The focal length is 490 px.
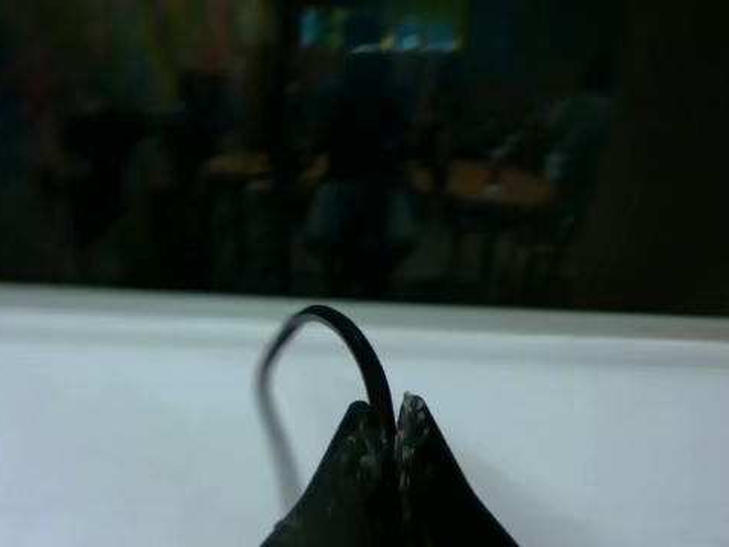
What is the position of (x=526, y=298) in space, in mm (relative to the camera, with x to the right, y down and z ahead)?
(166, 26, 500)

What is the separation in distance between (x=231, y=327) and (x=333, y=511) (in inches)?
15.95

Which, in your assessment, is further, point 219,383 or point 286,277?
point 286,277

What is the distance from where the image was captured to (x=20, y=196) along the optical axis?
489mm

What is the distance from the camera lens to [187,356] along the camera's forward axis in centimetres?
44.9

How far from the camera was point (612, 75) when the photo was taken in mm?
429

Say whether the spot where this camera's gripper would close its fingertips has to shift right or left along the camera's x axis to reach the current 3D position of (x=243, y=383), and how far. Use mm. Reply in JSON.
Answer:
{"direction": "left", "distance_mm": 113}

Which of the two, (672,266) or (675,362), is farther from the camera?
(672,266)

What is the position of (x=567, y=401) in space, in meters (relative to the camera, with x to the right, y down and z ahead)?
(0.193, 0.122, 0.463)

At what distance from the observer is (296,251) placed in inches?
19.62

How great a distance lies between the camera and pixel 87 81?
1.478ft

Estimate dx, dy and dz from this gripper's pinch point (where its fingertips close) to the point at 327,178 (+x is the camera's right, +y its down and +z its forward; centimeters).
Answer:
(-3.7, -12.5, 37.9)

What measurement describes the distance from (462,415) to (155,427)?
11.57 inches

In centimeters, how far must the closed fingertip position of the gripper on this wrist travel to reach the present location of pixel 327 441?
40.9

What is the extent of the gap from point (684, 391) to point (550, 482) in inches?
6.22

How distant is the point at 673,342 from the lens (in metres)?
0.445

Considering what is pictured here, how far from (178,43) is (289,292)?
252 mm

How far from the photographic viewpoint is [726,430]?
476 mm

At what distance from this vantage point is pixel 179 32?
434 millimetres

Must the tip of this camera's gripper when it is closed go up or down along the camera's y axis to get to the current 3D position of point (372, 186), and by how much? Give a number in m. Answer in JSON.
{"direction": "up", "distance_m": 0.118}

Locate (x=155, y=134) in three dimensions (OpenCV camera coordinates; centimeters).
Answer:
(-19.6, -13.1, 46.6)

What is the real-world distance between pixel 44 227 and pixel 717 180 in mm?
655

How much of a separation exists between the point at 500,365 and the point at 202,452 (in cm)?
30.0

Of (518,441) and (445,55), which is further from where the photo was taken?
(518,441)

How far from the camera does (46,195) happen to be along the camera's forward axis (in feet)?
1.602
